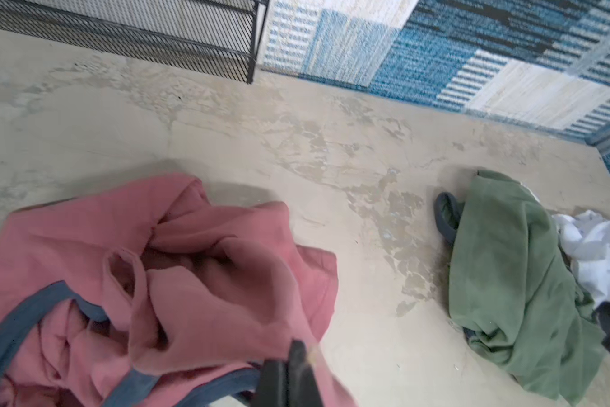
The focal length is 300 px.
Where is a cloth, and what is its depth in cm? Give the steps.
Location: (515, 294)
Endpoints: (457, 322), (566, 267)
Span in pixels = sqrt((566 - 457)^2 + (322 - 267)^2) = 122 px
Physical span ≈ 15.8 cm
Distance from the camera = focal length * physical span / span in pixels = 300 * 15.8 / 122 = 38.9 cm
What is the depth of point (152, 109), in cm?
41.7
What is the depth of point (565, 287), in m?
0.381
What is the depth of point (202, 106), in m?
0.440
